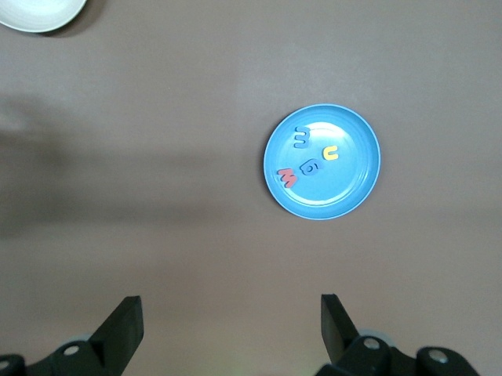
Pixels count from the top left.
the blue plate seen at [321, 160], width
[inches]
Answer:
I'd say 7.8 inches.
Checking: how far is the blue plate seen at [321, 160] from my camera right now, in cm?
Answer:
Somewhere near 53.0 centimeters.
